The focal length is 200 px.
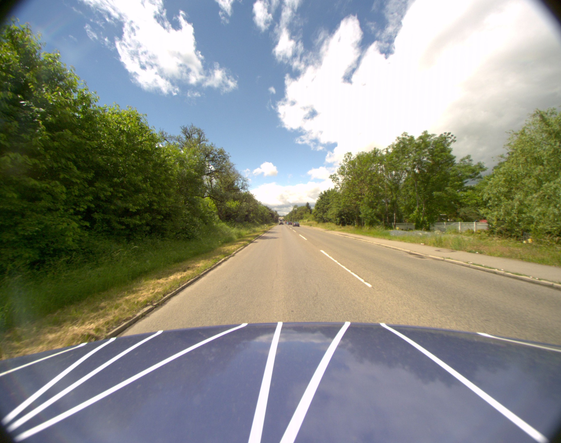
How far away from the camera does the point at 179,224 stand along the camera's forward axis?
13.8 meters

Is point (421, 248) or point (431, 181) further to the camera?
point (431, 181)

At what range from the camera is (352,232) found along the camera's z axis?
79.0 feet

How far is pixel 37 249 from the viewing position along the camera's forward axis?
16.6ft

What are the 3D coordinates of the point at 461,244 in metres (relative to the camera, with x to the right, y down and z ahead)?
(8.84, 1.12, 9.73)

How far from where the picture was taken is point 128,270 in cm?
668

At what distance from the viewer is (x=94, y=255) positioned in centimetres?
681

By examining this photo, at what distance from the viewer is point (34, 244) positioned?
510 centimetres

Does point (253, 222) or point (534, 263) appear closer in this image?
point (534, 263)

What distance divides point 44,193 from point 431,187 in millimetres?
32513

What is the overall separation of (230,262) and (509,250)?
35.8 feet

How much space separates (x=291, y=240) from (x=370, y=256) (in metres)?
8.70

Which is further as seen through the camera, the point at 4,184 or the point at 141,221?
the point at 141,221

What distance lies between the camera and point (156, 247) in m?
10.1

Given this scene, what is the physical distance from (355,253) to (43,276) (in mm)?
11586

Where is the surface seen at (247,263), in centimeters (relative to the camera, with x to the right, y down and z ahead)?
(-136, 173, 829)

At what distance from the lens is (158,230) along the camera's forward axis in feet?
36.1

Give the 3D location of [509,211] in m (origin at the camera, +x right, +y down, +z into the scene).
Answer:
(10.31, -0.43, 8.96)

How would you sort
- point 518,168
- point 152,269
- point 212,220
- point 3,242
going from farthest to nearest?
point 212,220, point 518,168, point 152,269, point 3,242

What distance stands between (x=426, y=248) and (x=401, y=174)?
2836 centimetres

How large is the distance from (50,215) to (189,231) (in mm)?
8024

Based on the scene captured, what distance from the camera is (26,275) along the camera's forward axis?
4980mm

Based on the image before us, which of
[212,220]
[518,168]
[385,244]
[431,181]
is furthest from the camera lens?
[431,181]
